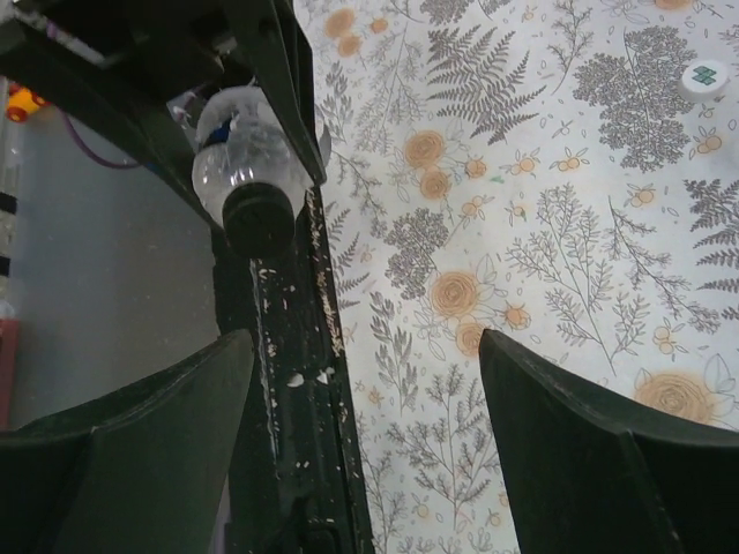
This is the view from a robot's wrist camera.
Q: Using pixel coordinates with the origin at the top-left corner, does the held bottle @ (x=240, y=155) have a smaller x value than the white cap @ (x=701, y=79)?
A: yes
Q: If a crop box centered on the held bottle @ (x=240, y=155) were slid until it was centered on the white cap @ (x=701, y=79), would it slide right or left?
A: right
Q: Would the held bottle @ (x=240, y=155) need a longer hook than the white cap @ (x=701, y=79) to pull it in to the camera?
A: no
